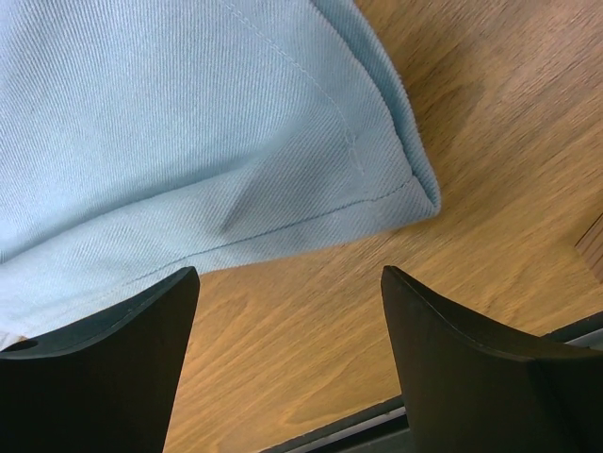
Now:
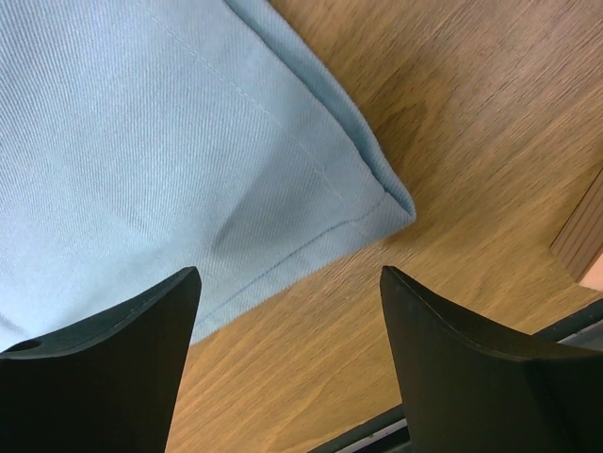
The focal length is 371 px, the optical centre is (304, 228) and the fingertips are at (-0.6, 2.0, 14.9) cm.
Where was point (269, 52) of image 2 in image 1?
[309, 3]
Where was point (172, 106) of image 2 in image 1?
[207, 66]
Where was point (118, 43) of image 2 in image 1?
out of view
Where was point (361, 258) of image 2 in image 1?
[398, 239]
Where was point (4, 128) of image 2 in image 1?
[36, 92]
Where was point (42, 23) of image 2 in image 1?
out of view
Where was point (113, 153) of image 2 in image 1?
[145, 118]
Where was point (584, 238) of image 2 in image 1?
out of view
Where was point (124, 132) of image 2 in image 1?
[157, 95]
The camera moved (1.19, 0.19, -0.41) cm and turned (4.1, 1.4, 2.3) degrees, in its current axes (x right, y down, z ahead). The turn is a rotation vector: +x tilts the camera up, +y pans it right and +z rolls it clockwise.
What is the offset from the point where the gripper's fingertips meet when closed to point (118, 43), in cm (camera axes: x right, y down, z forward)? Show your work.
In image 1: out of view, so can't triangulate
Estimated depth ~ 13.7 cm
Right of the camera = (x - centre x) * depth / focal length = (118 - 304) * 13.7 / 371 = -6.9 cm
Down from the camera = (y - centre y) * depth / focal length = (43 - 228) * 13.7 / 371 = -6.8 cm
From the fingertips = (right, down, depth) - fingertips = (-6.9, -6.8, 13.7) - (-0.6, 2.0, 14.9) = (-6.3, -8.8, -1.2) cm
If I closed now, would that point be between the fingertips? no
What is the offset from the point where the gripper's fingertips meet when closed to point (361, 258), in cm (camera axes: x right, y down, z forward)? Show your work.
In image 1: (398, 239)
Lens distortion: small
Without the rotation = (398, 239) rotated by (-4.1, -1.4, -2.3) degrees = (390, 262)
Shift in x = 390 - 361 = 29 px
Pixels from centre = 390 - 304 = 86 px
Depth = (focal length * move right - pixels from centre * move ahead) / shift = (371 * 1.19 - 86 * (-0.41)) / 29 = (441.49 - (-35.26)) / 29 = 476.75 / 29 = 16.4 cm
Right of the camera = (x - centre x) * depth / focal length = (361 - 304) * 16.4 / 371 = 2.5 cm
Down from the camera = (y - centre y) * depth / focal length = (258 - 228) * 16.4 / 371 = 1.3 cm
From the fingertips = (right, down, depth) - fingertips = (2.5, 1.3, 16.4) - (-0.6, 2.0, 14.9) = (3.1, -0.7, 1.5) cm
If I closed now, would that point be between the fingertips? maybe
